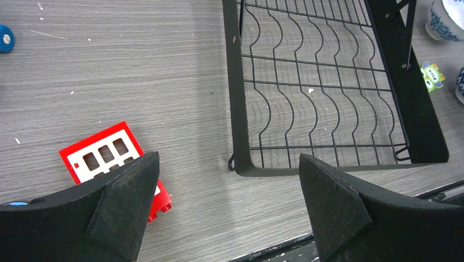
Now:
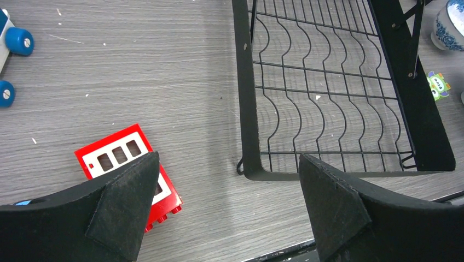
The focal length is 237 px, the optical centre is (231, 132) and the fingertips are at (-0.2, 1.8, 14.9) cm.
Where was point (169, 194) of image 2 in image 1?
[159, 192]
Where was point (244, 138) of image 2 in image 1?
[234, 134]
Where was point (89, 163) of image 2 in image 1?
[74, 163]
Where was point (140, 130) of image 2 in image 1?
[127, 128]
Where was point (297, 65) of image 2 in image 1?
[289, 58]
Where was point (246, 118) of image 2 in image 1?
[236, 113]
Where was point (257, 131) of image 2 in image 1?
[247, 126]
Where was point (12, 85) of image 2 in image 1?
out of view
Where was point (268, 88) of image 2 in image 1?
[259, 82]
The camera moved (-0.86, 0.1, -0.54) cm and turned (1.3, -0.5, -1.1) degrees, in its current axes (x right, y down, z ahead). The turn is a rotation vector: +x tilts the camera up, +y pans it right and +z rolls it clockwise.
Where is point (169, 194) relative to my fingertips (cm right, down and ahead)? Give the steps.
In image 1: (159, 192)
Lens distortion: small
With the camera's turn undone = (159, 192) rotated by (-1.3, 0.5, 1.1) degrees = (160, 196)
Parallax in x = 160 − 169 = -9 px, too small to triangulate
Depth by eye ≈ 23.3 cm
Right of the camera = (x − centre x) × depth ÷ focal length = (169 − 231) × 23.3 ÷ 237 = -6.1 cm
Down from the camera = (y − centre y) × depth ÷ focal length = (194 − 132) × 23.3 ÷ 237 = 6.1 cm
From the fingertips = (right, down, depth) − fingertips = (-6.1, 6.1, 23.3) − (-0.2, 1.8, 14.9) = (-5.9, 4.3, 8.4) cm
Between the fingers? no
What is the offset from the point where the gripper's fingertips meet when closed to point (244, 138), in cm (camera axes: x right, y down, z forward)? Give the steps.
In image 1: (234, 134)
Lens distortion: small
With the camera's turn undone = (234, 134) rotated by (-1.3, 0.5, 1.1) degrees = (236, 139)
Parallax in x = 236 − 244 = -8 px, too small to triangulate
Depth by eye ≈ 27.2 cm
Right of the camera = (x − centre x) × depth ÷ focal length = (244 − 231) × 27.2 ÷ 237 = 1.5 cm
Down from the camera = (y − centre y) × depth ÷ focal length = (138 − 132) × 27.2 ÷ 237 = 0.7 cm
From the fingertips = (right, down, depth) − fingertips = (1.5, 0.7, 27.2) − (-0.2, 1.8, 14.9) = (1.7, -1.1, 12.3) cm
Between the fingers? no
